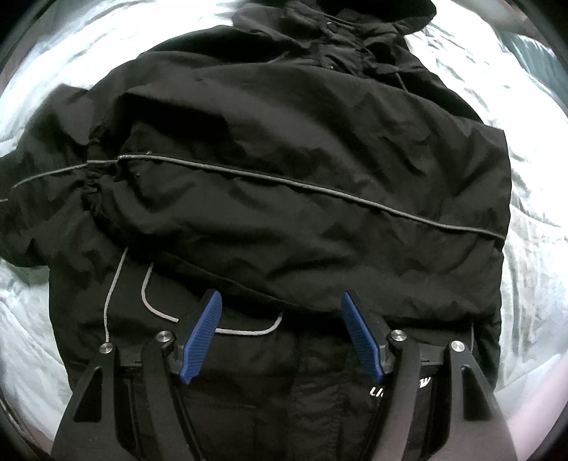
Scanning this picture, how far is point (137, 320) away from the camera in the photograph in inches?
5.26

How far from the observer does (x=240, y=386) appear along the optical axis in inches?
5.66

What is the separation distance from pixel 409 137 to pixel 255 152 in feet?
0.45

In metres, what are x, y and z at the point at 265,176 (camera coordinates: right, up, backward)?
(-0.011, 0.040, -0.140)

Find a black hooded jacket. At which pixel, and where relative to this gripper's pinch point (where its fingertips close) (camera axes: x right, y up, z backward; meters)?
(291, 184), offset (0.005, 0.072, -0.015)

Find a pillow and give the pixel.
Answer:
(533,53)

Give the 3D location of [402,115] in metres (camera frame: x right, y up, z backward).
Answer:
(0.107, 0.109, -0.153)

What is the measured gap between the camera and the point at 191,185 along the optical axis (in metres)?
0.14

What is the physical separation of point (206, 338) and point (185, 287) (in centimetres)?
7.3

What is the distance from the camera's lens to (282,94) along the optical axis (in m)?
0.14

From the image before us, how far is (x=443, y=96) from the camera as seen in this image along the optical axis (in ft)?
0.53

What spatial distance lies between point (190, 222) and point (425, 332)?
0.691 ft

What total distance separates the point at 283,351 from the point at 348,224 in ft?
0.34

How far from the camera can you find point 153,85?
0.408ft

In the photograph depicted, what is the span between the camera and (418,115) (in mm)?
153

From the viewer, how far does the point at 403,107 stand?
152 millimetres

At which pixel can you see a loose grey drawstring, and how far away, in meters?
[143,292], 0.138 meters
